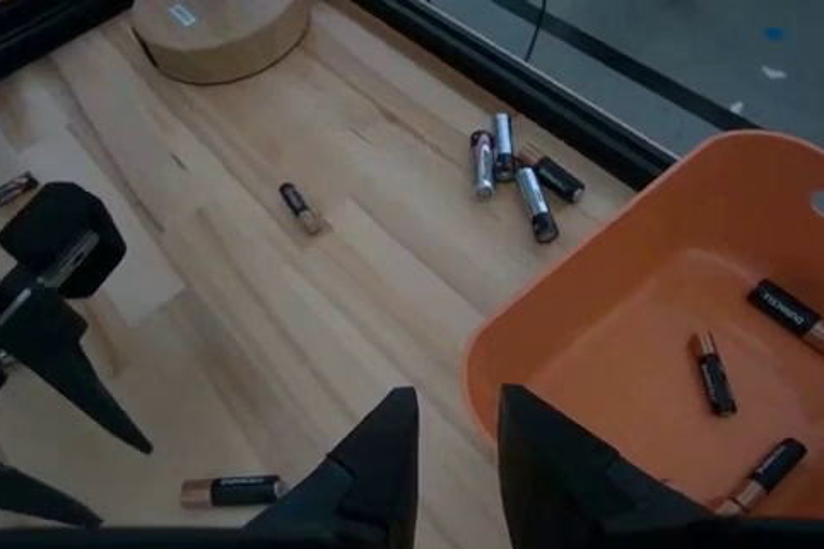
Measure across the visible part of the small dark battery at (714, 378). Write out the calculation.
Physical span ≈ 4.3 cm
Opposite edges: (699, 333), (726, 414)
Span in pixels = √((726 − 699)² + (414 − 333)²) = 85 px
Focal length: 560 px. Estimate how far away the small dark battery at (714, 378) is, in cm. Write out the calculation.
Depth = focal length × physical span ÷ span in pixels = 560 × 4.3 ÷ 85 = 28.3 cm
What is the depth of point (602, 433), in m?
0.28
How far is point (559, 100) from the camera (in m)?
0.37
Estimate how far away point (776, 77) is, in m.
1.50
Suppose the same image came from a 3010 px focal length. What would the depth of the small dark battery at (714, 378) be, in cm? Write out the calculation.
Depth = focal length × physical span ÷ span in pixels = 3010 × 4.3 ÷ 85 = 152.3 cm
